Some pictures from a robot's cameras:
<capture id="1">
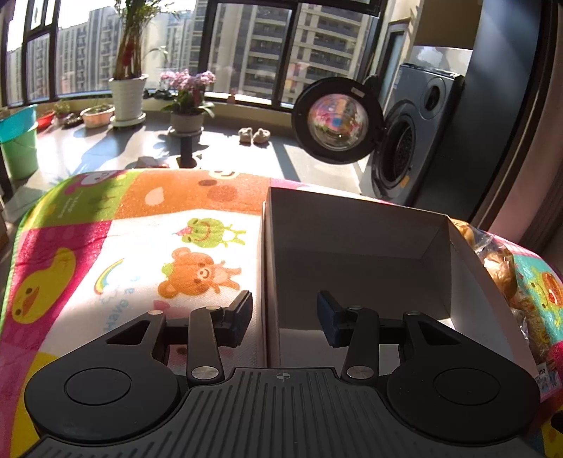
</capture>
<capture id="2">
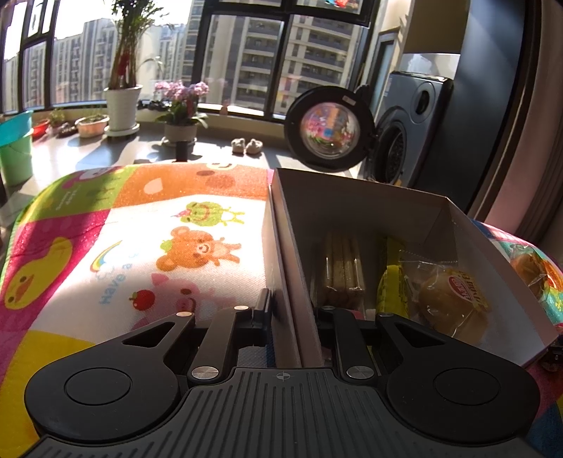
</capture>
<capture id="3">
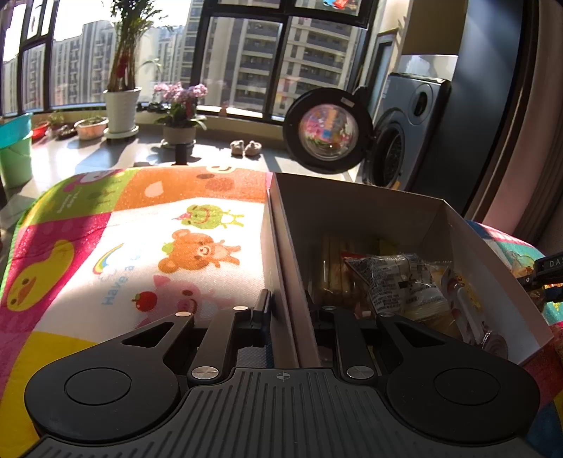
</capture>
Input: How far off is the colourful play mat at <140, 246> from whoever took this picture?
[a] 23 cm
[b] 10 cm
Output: [a] 23 cm
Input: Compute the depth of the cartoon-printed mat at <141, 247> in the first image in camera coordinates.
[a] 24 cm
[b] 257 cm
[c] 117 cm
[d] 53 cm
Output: [a] 24 cm
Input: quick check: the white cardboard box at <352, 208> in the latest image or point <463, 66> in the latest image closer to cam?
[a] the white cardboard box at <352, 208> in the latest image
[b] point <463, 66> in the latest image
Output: [a] the white cardboard box at <352, 208> in the latest image
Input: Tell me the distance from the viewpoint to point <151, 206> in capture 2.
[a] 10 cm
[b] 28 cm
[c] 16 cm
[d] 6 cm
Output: [b] 28 cm
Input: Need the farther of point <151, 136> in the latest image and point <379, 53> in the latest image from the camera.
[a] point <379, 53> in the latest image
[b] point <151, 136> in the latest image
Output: [b] point <151, 136> in the latest image
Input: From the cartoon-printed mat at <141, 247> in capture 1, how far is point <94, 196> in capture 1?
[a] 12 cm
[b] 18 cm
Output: [b] 18 cm
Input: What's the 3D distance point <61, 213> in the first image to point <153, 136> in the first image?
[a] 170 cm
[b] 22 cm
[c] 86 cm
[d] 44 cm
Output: [a] 170 cm
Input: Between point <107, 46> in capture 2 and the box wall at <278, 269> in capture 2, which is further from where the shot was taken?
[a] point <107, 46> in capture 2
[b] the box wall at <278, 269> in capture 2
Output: [a] point <107, 46> in capture 2
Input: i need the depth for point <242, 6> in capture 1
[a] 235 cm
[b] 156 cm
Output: [b] 156 cm
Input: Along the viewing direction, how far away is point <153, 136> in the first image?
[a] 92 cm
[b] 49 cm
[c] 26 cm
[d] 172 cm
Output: [d] 172 cm
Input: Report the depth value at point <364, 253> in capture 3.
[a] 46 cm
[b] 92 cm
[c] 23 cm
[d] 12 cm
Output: [c] 23 cm
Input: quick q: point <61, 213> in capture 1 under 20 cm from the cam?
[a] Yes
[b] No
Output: [b] No
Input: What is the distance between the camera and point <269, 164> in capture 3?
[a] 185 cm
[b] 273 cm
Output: [a] 185 cm
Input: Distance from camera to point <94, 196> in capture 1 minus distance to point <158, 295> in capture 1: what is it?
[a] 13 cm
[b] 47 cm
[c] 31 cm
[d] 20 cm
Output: [a] 13 cm
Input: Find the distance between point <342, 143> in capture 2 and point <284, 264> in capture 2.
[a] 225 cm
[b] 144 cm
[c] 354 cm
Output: [b] 144 cm
